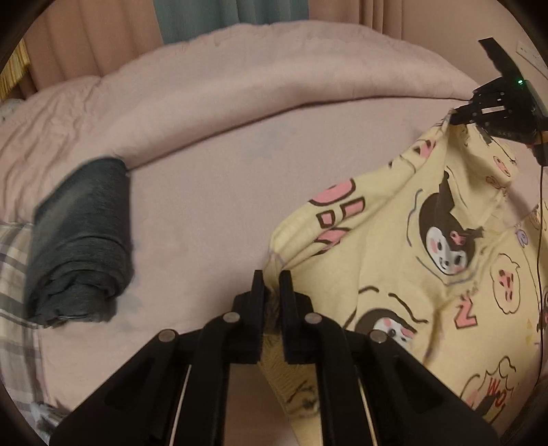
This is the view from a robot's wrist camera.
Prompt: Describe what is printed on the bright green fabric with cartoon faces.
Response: The fabric with cartoon faces is pale yellow rather than bright green, and it also has pink shapes and letters printed on it.

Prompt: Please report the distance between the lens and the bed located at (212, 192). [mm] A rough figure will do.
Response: around 254 mm

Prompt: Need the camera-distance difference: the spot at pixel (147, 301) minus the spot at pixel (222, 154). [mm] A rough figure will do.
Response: around -108 mm

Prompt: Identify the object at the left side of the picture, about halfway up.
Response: It is a dark grey piece of fabric, folded into a bundle.

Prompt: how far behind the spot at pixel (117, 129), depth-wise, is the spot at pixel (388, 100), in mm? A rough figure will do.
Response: around 95 mm

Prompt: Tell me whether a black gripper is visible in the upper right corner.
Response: Yes, a black gripper is visible there, holding part of the fabric.

